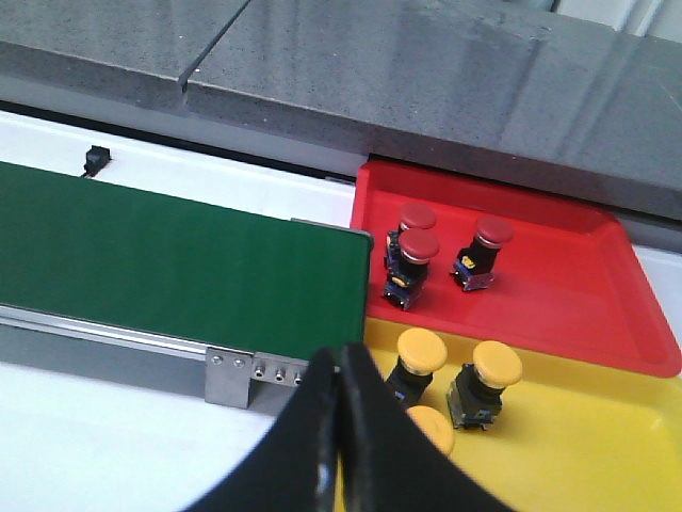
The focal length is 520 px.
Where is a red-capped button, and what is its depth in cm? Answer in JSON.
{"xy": [416, 213], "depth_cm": 51.1}
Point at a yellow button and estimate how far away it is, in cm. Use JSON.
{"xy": [498, 365], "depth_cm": 39.0}
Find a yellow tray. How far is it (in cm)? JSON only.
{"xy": [586, 436], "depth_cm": 44.6}
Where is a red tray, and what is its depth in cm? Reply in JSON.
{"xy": [569, 296], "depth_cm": 57.5}
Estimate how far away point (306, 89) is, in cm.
62.7
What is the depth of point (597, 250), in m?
0.64
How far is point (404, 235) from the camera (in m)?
0.49
